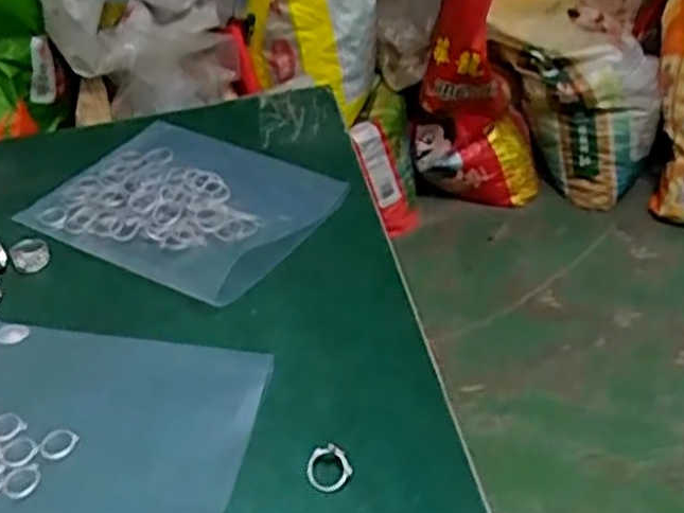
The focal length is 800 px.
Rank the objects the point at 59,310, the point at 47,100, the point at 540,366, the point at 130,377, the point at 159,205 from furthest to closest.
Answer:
the point at 47,100
the point at 540,366
the point at 159,205
the point at 59,310
the point at 130,377

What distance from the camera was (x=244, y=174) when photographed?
23.23 inches

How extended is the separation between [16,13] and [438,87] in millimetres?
811

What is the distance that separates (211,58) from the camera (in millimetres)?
1591

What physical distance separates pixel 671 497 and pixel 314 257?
85.2cm

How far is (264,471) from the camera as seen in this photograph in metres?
0.403

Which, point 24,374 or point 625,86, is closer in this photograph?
point 24,374

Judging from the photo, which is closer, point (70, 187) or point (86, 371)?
point (86, 371)

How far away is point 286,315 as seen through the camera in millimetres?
473

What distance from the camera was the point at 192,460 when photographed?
406 mm

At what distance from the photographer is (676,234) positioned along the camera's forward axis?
161.7 centimetres

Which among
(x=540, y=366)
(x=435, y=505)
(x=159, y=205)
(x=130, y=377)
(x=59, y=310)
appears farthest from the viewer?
(x=540, y=366)

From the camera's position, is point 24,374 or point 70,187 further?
point 70,187

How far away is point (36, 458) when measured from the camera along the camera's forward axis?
1.371ft

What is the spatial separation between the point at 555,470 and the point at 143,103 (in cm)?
92.0

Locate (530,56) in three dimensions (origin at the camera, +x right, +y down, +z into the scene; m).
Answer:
(0.413, -0.437, 1.736)

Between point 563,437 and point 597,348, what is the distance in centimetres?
26.6

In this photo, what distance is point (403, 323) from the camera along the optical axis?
0.466 m

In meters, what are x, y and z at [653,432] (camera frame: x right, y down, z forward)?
(0.476, 0.269, 1.213)

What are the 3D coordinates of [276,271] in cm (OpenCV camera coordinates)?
(-4.1, 0.9, 49.2)

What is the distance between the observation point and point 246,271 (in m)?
0.494

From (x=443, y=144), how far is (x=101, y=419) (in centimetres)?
140.7

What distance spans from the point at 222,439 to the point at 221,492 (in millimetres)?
33
